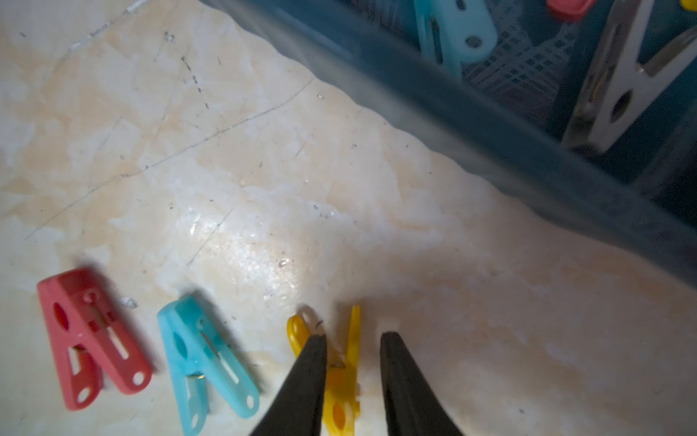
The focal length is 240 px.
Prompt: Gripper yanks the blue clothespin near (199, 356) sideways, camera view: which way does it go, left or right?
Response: right

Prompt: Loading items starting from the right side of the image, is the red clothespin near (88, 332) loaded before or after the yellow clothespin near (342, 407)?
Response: after

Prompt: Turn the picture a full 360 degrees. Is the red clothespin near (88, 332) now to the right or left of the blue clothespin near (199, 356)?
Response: left

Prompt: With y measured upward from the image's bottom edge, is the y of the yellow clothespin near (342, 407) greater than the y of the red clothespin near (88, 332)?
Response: no

